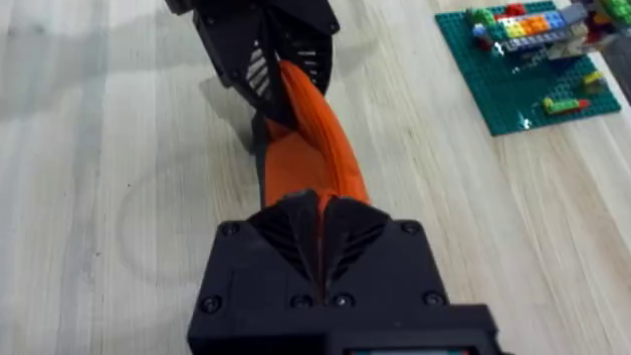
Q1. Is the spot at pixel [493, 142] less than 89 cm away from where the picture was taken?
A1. Yes.

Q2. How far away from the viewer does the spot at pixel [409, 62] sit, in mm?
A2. About 393 mm.

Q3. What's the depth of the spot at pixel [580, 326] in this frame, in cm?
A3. The depth is 30.4 cm.

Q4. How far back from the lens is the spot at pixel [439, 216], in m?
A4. 0.329 m.

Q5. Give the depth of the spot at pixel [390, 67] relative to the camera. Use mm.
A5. 388 mm or so.

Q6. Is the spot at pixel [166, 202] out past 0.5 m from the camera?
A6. No.

